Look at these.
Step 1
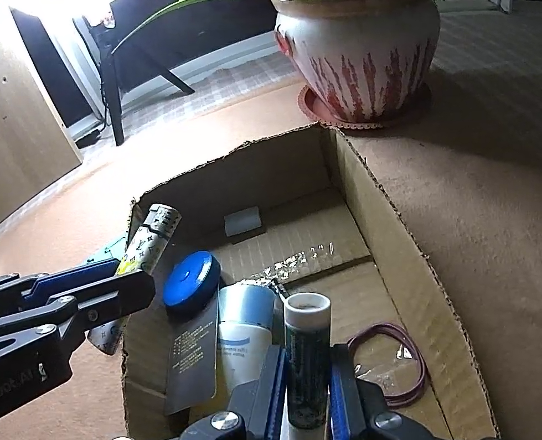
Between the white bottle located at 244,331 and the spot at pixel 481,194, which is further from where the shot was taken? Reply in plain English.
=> Comparing how far the spot at pixel 481,194 and the white bottle located at 244,331 are from the camera, the farther is the spot at pixel 481,194.
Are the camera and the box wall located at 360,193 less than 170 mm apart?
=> No
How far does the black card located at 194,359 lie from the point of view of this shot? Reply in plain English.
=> In this image, the depth of the black card located at 194,359 is roughly 194 mm.
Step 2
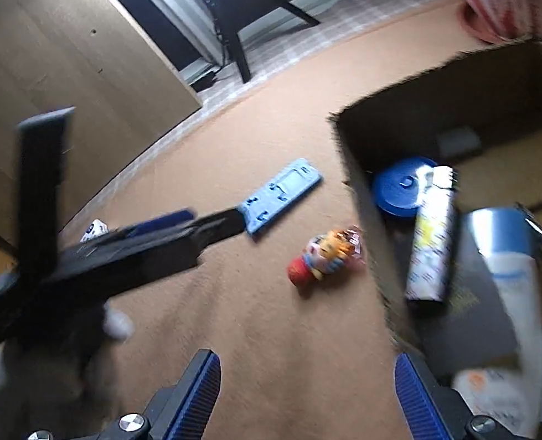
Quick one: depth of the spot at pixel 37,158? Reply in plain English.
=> Seen from the camera, the spot at pixel 37,158 lies at a depth of 135 mm.
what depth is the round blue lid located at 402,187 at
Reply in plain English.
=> From where the picture was taken, the round blue lid located at 402,187 is about 210 mm away.
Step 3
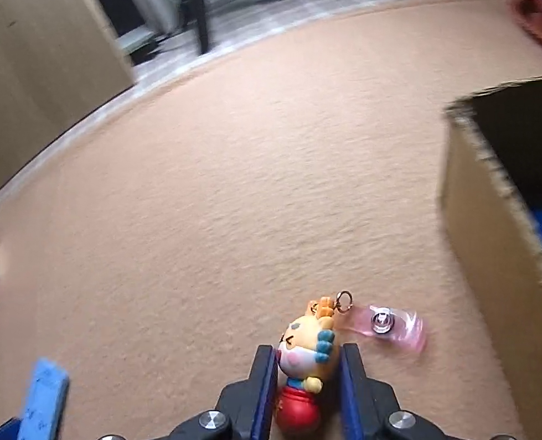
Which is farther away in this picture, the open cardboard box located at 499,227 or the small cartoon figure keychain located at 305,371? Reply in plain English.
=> Out of the open cardboard box located at 499,227 and the small cartoon figure keychain located at 305,371, the one further from the camera is the small cartoon figure keychain.
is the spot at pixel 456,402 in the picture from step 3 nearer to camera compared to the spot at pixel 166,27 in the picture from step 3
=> Yes
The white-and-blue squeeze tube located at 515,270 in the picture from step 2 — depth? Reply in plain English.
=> Measured from the camera, the white-and-blue squeeze tube located at 515,270 in the picture from step 2 is 134 mm away.
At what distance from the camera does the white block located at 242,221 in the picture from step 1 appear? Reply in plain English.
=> Looking through the camera, the white block located at 242,221 in the picture from step 1 is about 277 mm away.
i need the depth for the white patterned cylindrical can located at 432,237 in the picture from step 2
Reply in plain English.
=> From where the picture was taken, the white patterned cylindrical can located at 432,237 in the picture from step 2 is about 170 mm away.
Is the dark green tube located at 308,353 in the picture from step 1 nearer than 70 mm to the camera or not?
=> No
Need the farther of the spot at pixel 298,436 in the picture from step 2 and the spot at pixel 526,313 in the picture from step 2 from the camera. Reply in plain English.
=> Between the spot at pixel 526,313 in the picture from step 2 and the spot at pixel 298,436 in the picture from step 2, the one that lies farther from the camera is the spot at pixel 298,436 in the picture from step 2.
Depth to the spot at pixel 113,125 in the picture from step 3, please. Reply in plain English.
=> The spot at pixel 113,125 in the picture from step 3 sits 287 mm from the camera.
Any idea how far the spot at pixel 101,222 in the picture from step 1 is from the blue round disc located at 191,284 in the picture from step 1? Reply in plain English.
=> distance from the spot at pixel 101,222 in the picture from step 1 to the blue round disc located at 191,284 in the picture from step 1 is roughly 212 mm
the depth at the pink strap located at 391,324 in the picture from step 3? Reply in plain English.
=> The distance from the camera to the pink strap located at 391,324 in the picture from step 3 is 120 mm.
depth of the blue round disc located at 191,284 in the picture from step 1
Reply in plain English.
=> Along the camera's viewing axis, the blue round disc located at 191,284 in the picture from step 1 is 231 mm out.
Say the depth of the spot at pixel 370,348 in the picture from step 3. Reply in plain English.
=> The camera sees the spot at pixel 370,348 in the picture from step 3 at a depth of 119 mm.
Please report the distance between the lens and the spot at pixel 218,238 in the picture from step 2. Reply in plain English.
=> From the look of it, the spot at pixel 218,238 in the picture from step 2 is 217 mm from the camera.
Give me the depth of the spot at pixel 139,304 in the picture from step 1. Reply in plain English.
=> The camera is separated from the spot at pixel 139,304 in the picture from step 1 by 149 mm.
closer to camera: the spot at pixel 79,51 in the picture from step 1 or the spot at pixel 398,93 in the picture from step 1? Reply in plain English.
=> Of the spot at pixel 79,51 in the picture from step 1 and the spot at pixel 398,93 in the picture from step 1, the camera is closer to the spot at pixel 398,93 in the picture from step 1.
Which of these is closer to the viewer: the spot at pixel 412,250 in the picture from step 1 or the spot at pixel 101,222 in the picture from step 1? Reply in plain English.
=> Between the spot at pixel 101,222 in the picture from step 1 and the spot at pixel 412,250 in the picture from step 1, the nearer to the camera turns out to be the spot at pixel 412,250 in the picture from step 1.
